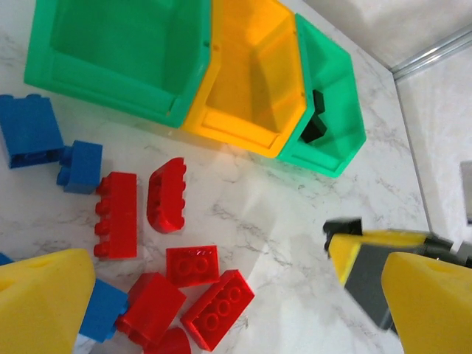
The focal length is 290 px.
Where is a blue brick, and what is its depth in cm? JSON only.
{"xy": [28, 125], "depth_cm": 18.9}
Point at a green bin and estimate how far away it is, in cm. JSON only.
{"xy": [131, 57], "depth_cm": 28.7}
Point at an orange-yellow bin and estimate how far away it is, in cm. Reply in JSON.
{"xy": [249, 103], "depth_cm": 37.0}
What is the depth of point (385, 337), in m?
0.416
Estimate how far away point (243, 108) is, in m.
0.362
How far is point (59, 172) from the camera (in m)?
0.210
